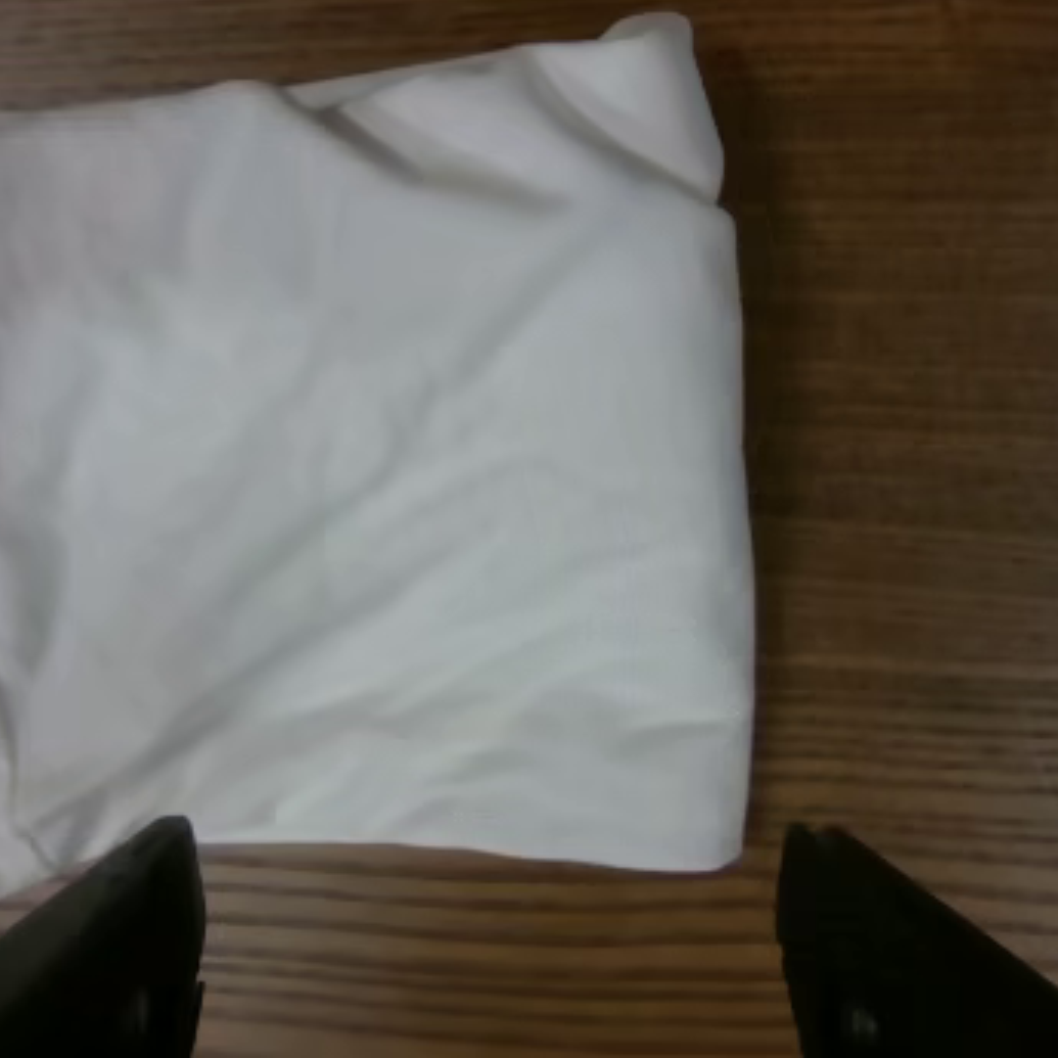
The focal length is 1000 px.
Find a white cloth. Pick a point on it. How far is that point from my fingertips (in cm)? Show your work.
Where the fingertips would meet: at (509, 869), depth ≈ 9.5 cm
White cloth: at (231, 369), depth ≈ 21.1 cm
Ahead = object depth - fingertip depth = 21.1 - 9.5 = 11.6 cm
Right of the fingertips ≈ -5.9 cm
Down from the fingertips ≈ -6.3 cm
Distance = sqrt(ahead^2 + right^2 + down^2) = sqrt(11.6^2 + (-5.9)^2 + (-6.3)^2) = 14.5 cm
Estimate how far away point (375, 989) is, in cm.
24.9
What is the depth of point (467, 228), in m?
0.196
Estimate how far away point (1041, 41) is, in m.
0.187
